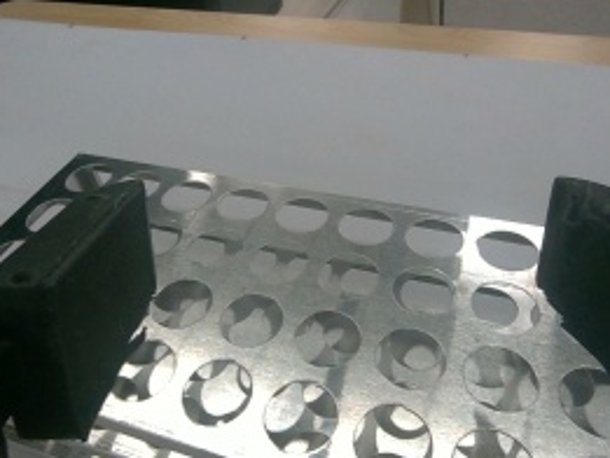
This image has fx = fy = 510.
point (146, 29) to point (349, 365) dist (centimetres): 52.0
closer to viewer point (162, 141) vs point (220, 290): point (220, 290)
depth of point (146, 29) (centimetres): 55.1
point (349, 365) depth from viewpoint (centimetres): 13.8
